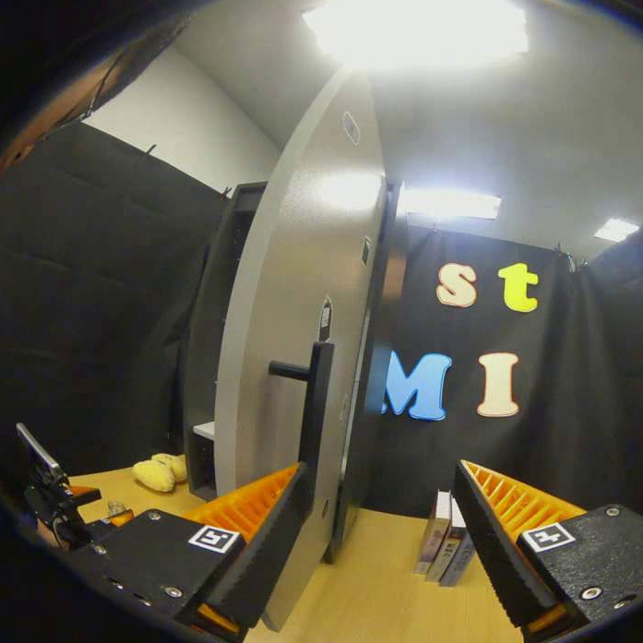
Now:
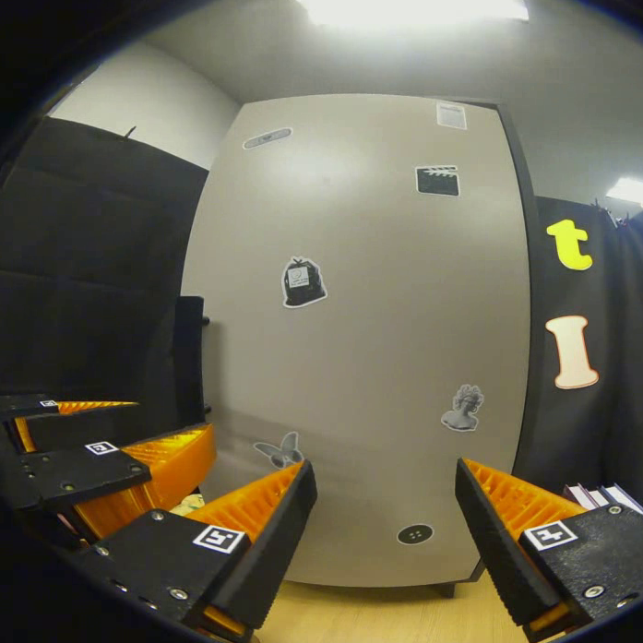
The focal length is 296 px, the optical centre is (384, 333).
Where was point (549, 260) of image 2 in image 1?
[494, 301]
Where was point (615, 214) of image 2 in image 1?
[575, 259]
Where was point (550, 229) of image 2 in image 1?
[502, 271]
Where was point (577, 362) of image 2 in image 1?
[500, 394]
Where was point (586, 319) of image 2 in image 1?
[517, 357]
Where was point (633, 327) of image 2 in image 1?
[563, 367]
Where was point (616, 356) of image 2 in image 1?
[541, 392]
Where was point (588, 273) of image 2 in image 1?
[530, 315]
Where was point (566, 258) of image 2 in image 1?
[511, 300]
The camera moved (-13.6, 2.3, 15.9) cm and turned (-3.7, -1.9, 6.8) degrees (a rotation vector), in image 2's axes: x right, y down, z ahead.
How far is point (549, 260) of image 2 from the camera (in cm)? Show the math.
In image 1: (494, 301)
Lens distortion: too large to triangulate
Depth ≈ 84.7 cm
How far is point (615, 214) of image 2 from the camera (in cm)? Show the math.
In image 1: (575, 259)
Lens distortion: too large to triangulate
Depth ≈ 84.9 cm
